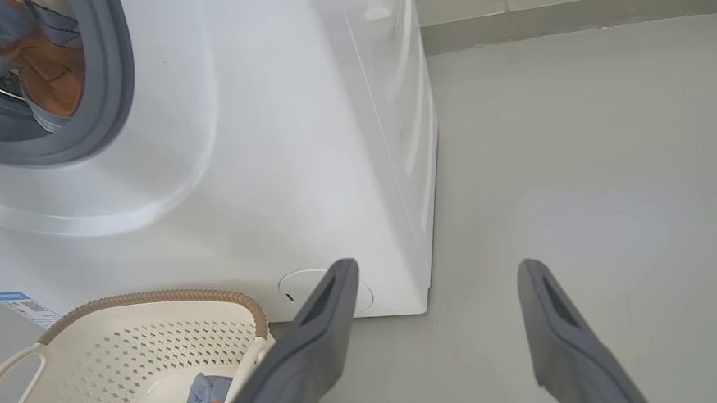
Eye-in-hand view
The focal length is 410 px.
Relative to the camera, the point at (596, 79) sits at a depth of 29.3 inches.
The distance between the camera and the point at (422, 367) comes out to 18.2 inches.
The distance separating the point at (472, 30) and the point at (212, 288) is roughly 31.9 inches.
